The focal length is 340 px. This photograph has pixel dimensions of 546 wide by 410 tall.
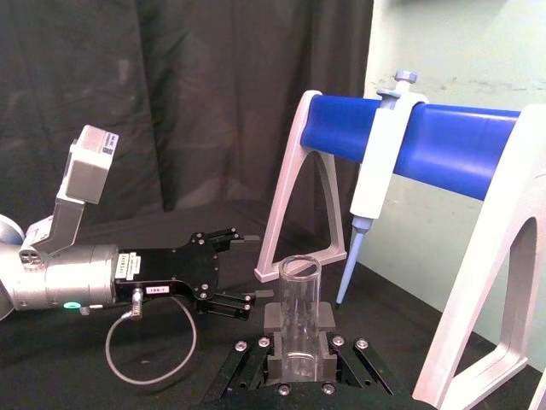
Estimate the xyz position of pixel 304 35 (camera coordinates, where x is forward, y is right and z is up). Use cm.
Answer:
(74.9, 7.3, 38.1)

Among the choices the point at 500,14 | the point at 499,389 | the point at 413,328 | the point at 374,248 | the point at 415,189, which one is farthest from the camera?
the point at 374,248

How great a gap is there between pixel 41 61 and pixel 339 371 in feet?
2.178

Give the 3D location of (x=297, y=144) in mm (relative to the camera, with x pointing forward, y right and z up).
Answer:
(464, 34, 84)

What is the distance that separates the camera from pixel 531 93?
0.559m

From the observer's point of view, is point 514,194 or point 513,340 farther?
point 513,340

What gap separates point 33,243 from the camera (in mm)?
264

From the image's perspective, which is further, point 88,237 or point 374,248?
point 374,248

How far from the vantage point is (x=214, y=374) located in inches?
13.79

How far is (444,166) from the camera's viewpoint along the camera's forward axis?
28.1cm

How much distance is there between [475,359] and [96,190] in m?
0.415

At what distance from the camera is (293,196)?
89.1 centimetres

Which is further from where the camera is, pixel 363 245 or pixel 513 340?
pixel 363 245

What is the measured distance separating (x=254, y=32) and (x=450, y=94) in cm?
42.5

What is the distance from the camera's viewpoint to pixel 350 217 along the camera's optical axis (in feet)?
2.921

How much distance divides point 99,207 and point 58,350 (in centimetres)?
37.6

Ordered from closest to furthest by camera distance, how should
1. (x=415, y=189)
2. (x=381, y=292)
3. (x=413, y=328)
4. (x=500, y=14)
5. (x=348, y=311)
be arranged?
(x=413, y=328), (x=348, y=311), (x=381, y=292), (x=500, y=14), (x=415, y=189)

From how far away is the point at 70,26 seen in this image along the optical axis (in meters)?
0.554

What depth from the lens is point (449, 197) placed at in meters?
0.716

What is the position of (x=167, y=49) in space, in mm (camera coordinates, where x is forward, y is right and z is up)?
(650, -204, 303)

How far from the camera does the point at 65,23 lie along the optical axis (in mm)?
550

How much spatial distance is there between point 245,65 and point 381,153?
52.4 cm
